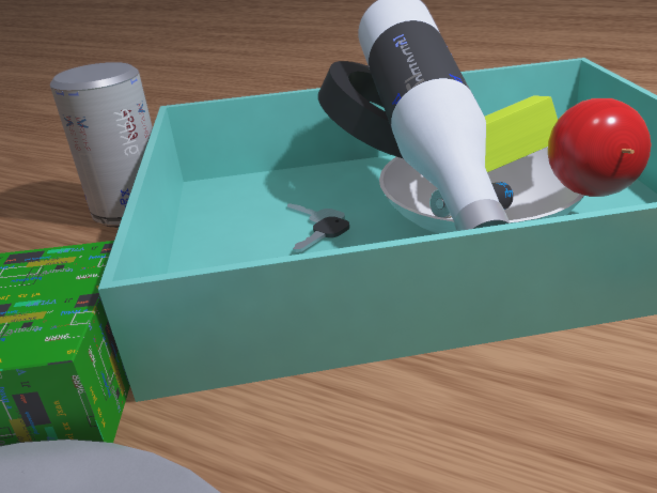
From the camera's viewpoint, the farther of the key seen at column 323, row 231 and the spot at pixel column 141, row 19 is the spot at pixel column 141, row 19.
Measured from the camera, the can seen at column 104, row 133 is 0.509 metres away.
The camera is separated from the bottle seen at column 431, row 107 by 0.405 metres.
Straight-line distance, the spot at pixel column 421, row 9 to the can seen at column 104, row 133: 0.260 metres.
The spot at pixel column 421, row 9 is at a depth of 0.489 metres.
Seen from the camera, the spot at pixel column 228, row 87 lies at a depth of 0.898 metres.
Looking through the camera, the spot at pixel column 360, row 86 is about 0.550 metres away.
The range from the camera to the spot at pixel column 277, row 380 is 0.368 metres.
